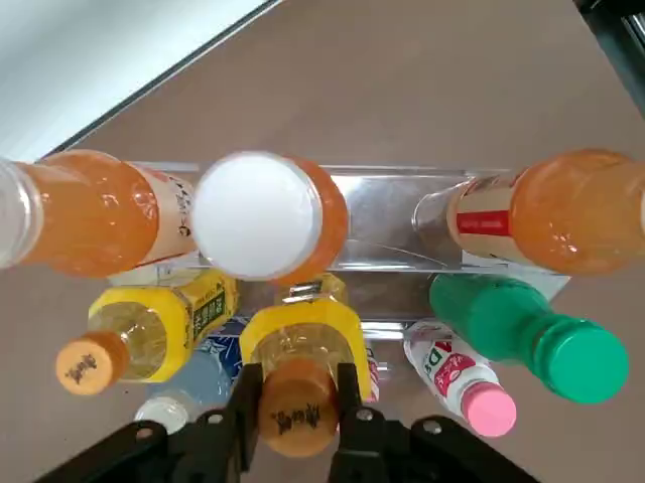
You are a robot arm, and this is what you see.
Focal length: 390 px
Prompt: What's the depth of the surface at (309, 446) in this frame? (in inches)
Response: 5.1 in.

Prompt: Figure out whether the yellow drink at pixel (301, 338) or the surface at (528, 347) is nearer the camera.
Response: The yellow drink at pixel (301, 338).

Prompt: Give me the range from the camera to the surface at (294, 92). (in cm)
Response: 49.1 cm.

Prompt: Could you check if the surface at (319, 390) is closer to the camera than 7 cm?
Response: No.

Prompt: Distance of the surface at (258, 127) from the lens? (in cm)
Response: 49.3 cm.

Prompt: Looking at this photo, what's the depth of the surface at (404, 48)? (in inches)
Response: 19.2 in.

